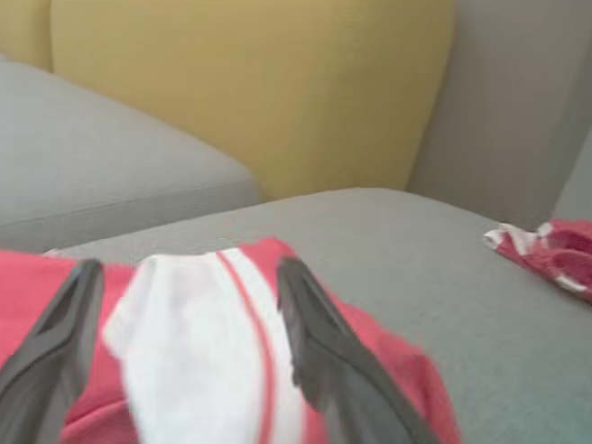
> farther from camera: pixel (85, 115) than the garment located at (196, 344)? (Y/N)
Y
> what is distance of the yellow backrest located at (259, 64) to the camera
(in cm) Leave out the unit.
72.7
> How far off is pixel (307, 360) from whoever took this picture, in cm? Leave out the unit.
8.4
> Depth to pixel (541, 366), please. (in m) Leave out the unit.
0.296
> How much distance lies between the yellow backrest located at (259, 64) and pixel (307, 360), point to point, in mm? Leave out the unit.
703
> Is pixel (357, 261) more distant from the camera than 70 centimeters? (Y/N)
N
